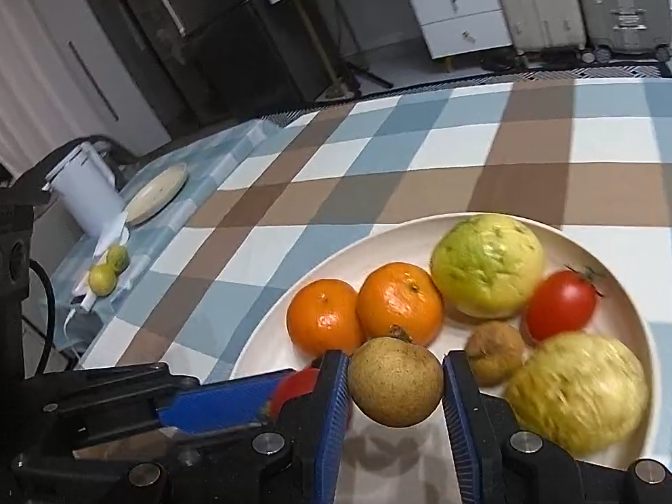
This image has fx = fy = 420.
### Would a rightward swipe starting at the white kettle, as seen by the camera, head toward the round brown fruit at pixel column 394, row 384? Answer in JSON.
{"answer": "yes"}

### Listing them right to left as the camera sees them, which should I name first, the white kettle or the green guava? Answer in JSON.
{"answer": "the green guava"}

### After turning this image 90 degrees to the left, is the green guava in the top or bottom half? Answer in JSON.
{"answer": "top"}

### With one ping from a sonar on the camera, would it pick up the echo off the round brown fruit at pixel column 394, row 384 after the one off the green guava? Answer in JSON.
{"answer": "no"}

### Pushing the white plate at pixel column 637, row 328 from its left side in the image, would it travel toward the edge or the middle of the photo? Answer in JSON.
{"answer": "the edge"}

### If a grasp were aimed at the exact centre of this view, on which side of the gripper would the small brown fruit at pixel column 493, row 349 be, right or left? Answer in JSON.
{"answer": "right"}

